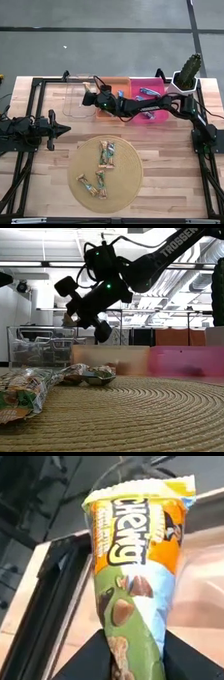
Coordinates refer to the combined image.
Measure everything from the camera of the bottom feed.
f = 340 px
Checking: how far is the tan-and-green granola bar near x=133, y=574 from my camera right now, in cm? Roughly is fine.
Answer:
That's 10 cm.
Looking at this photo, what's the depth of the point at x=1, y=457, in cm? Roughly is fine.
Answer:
The point at x=1, y=457 sits about 203 cm away.
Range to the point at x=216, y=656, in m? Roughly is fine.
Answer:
Estimated at 0.23 m.
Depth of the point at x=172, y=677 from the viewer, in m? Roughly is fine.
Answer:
The depth is 0.08 m.
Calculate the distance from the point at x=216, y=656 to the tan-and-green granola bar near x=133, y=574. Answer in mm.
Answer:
Close to 164 mm.
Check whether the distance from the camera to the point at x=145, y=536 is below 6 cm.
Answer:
No
